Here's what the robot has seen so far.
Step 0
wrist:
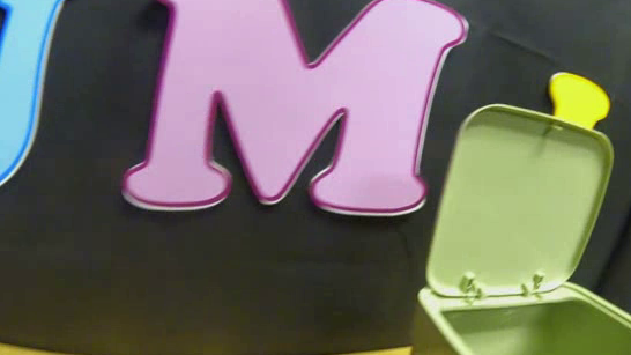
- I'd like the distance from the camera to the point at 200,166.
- 39.3 centimetres
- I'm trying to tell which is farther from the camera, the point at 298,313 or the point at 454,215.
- the point at 298,313
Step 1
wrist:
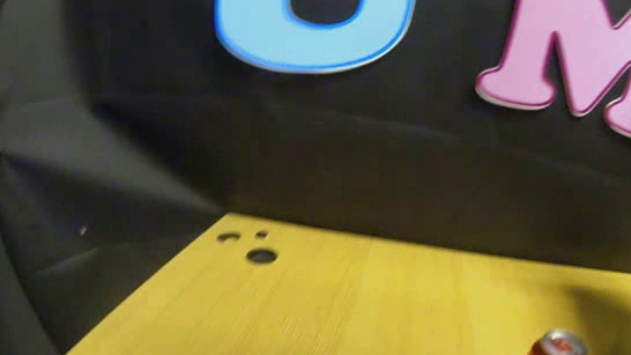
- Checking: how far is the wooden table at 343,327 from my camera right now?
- 45.1 centimetres
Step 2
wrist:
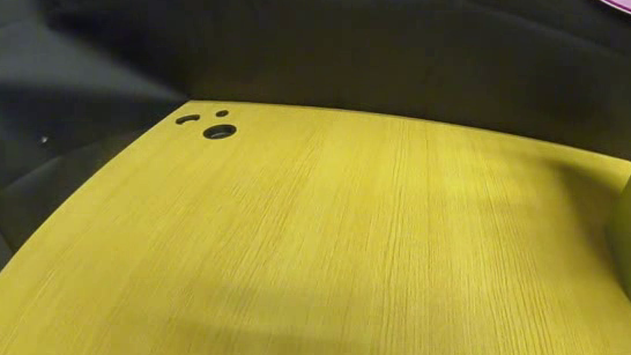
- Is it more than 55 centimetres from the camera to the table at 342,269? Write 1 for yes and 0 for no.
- 0
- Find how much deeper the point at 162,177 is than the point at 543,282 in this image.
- 18.4 centimetres
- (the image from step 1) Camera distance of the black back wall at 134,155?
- 68.0 centimetres
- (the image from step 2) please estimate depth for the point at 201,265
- 34.3 centimetres
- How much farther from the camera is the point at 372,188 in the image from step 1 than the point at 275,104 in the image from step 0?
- 22.5 centimetres
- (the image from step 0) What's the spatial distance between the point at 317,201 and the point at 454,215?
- 16.6 centimetres
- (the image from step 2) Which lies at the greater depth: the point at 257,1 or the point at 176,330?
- the point at 257,1
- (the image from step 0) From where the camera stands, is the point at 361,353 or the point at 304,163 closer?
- the point at 304,163
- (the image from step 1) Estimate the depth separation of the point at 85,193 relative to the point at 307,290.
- 10.9 centimetres
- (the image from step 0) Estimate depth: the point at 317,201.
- 42.6 centimetres
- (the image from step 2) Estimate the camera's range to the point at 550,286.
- 30.3 centimetres
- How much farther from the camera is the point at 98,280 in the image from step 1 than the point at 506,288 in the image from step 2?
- 35.2 centimetres
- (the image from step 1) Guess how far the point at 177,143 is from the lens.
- 66.6 centimetres
